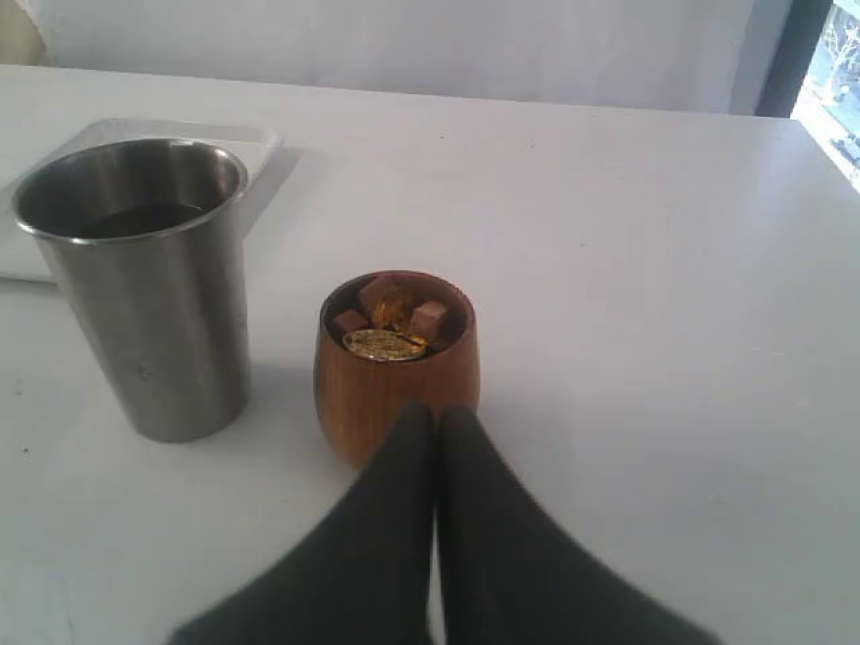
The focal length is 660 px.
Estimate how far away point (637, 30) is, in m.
0.69
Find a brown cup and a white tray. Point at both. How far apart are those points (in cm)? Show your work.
Brown cup: at (363, 395), depth ≈ 27.3 cm
White tray: at (251, 144), depth ≈ 60.9 cm
Offset in the image plane ≈ 22.4 cm
Depth offset = 60.9 - 27.3 = 33.6 cm
Straight-line distance = sqrt(offset in the image plane^2 + depth offset^2) = sqrt(22.4^2 + 33.6^2) = 40.4 cm
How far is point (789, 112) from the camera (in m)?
0.73
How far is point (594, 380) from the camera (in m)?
0.37
